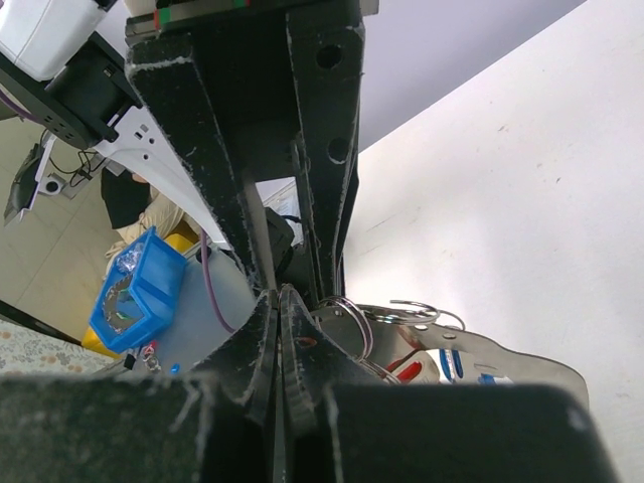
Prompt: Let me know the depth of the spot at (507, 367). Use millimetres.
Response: About 163 millimetres

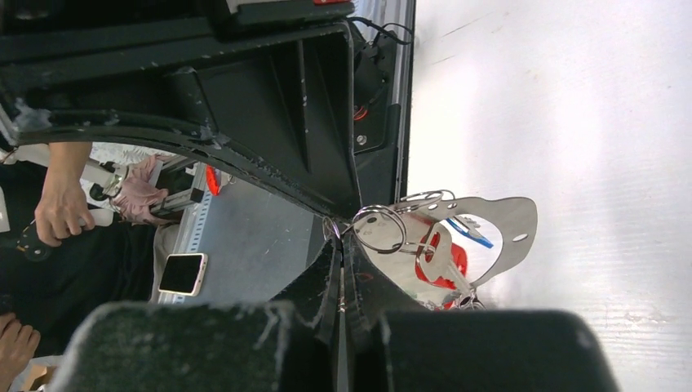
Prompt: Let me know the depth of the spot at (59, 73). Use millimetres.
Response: About 74 millimetres

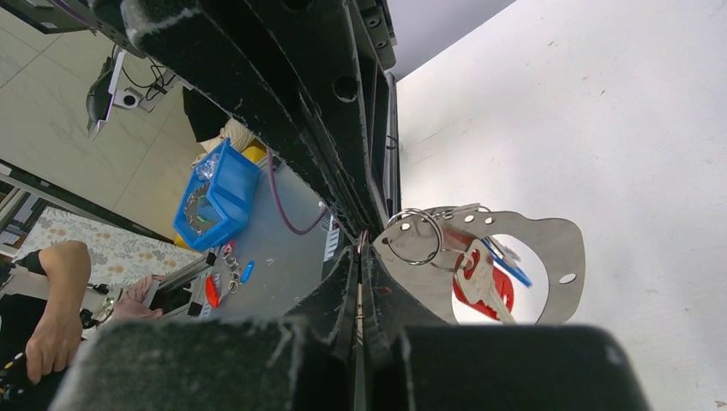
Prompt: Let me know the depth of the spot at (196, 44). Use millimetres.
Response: About 92 millimetres

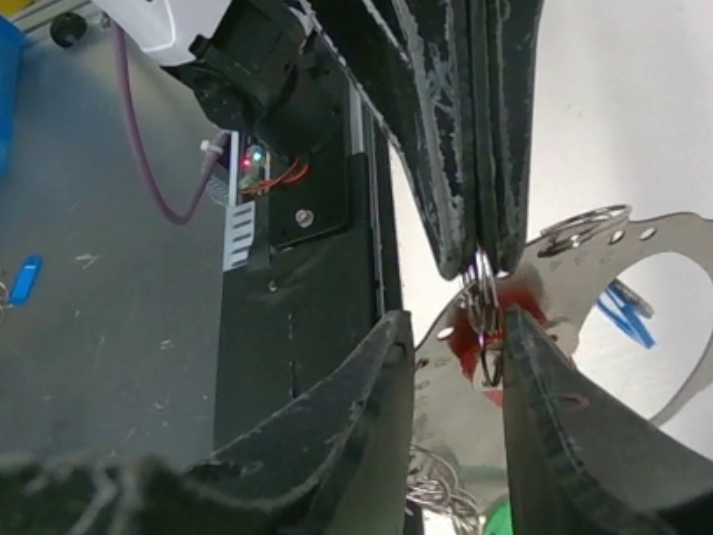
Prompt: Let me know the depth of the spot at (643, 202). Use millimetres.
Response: About 451 millimetres

